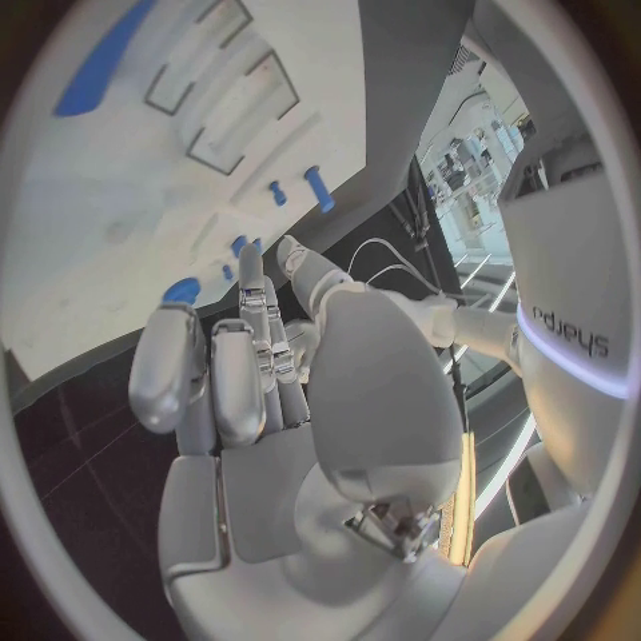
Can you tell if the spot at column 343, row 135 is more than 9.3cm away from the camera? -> Yes.
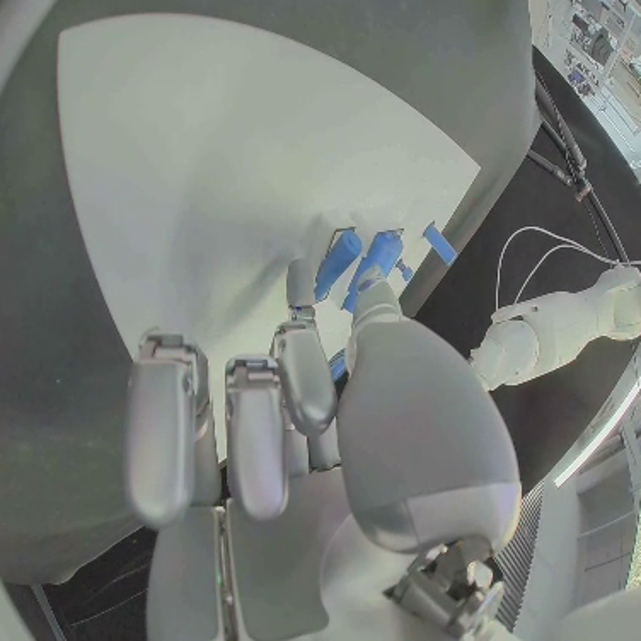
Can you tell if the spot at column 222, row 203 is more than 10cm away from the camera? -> No.
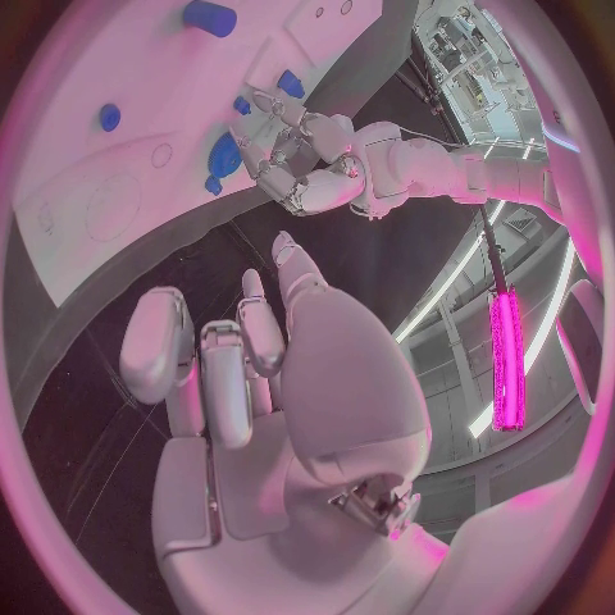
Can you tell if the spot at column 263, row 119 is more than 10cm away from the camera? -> Yes.
